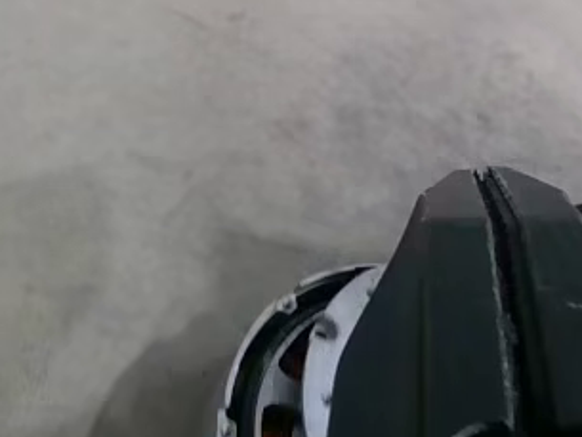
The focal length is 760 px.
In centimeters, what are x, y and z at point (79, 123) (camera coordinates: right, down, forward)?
(-4.5, -2.1, 16.9)

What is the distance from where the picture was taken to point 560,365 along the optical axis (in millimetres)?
60

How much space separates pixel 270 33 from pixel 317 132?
38 mm

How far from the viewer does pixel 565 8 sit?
0.309m

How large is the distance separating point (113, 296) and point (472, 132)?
0.124 metres

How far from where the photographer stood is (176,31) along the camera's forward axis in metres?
0.199

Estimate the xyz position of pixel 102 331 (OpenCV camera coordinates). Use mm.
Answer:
(-32, 19, 142)

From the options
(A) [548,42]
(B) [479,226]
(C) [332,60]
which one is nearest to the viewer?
(B) [479,226]

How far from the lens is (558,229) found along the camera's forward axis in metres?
0.074

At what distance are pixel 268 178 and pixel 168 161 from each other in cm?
2.3

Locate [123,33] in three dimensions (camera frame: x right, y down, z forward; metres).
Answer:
(-0.041, -0.046, 0.191)

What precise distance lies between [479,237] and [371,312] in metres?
0.013

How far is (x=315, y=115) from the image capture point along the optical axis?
201 millimetres

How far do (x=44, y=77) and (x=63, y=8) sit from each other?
0.024 meters

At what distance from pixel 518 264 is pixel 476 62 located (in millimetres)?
199

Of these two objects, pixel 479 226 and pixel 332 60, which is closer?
pixel 479 226

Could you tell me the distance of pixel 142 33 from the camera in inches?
7.60

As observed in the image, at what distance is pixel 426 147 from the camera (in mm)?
212

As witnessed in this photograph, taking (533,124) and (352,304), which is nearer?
(352,304)

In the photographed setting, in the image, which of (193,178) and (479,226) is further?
(193,178)

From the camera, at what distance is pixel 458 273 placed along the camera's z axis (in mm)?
68

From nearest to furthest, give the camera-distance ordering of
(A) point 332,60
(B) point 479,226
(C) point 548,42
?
(B) point 479,226 → (A) point 332,60 → (C) point 548,42

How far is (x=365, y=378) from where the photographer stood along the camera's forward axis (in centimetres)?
6.5
